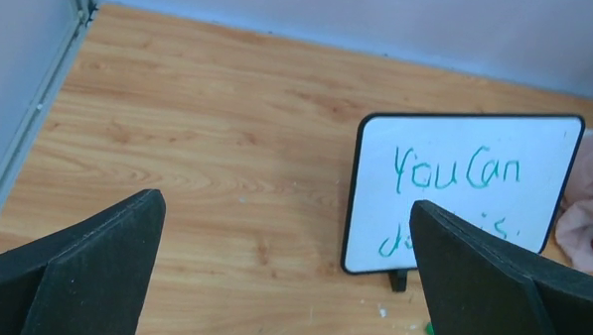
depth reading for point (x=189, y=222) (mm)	552
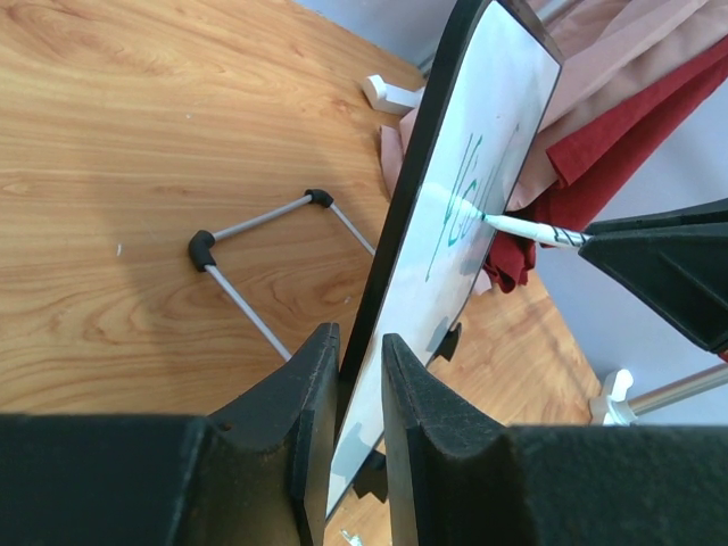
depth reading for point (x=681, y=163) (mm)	729
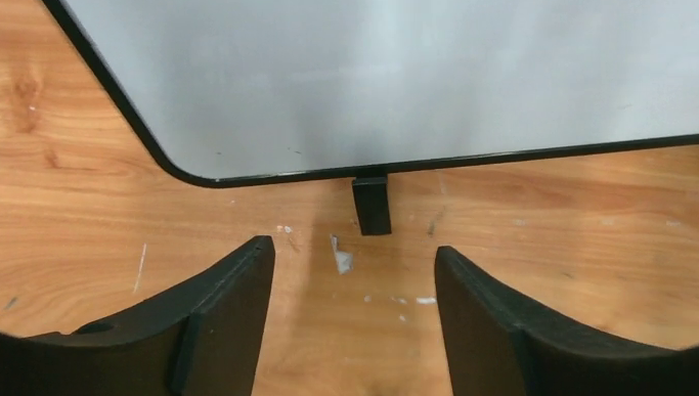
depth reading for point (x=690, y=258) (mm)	190
